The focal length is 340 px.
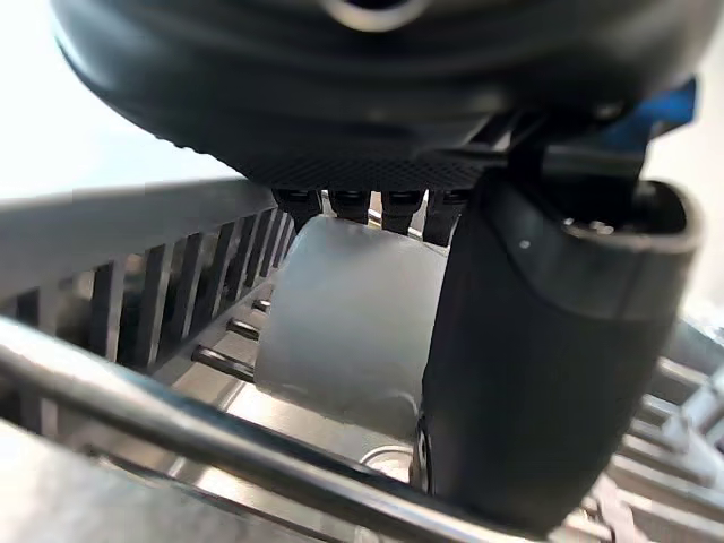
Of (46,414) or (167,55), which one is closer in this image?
(167,55)

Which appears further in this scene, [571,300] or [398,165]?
[398,165]

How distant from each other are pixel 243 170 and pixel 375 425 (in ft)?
0.231

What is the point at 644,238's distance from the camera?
40 mm

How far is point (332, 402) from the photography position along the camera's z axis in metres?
0.092

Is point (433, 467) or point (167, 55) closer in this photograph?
point (167, 55)

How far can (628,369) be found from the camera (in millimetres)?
45

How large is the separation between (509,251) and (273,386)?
2.95 inches

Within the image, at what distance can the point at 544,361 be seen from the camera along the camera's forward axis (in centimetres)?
4.7

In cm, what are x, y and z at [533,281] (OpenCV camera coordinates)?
(2.0, -0.1, 4.4)

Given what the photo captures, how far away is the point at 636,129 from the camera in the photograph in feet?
0.148

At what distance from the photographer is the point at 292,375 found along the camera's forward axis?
9.3 cm

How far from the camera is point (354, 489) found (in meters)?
0.051

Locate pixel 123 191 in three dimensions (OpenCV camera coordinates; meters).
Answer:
(-0.054, -0.020, 0.072)

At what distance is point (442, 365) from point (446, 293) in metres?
0.014

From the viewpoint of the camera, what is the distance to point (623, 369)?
45 millimetres

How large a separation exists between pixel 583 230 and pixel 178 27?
53mm

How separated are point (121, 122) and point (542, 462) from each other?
0.577 feet

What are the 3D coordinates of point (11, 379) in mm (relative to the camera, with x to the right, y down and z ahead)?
(-53, 14, 48)

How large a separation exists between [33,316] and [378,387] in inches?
2.89

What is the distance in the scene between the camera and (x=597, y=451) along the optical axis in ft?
0.168
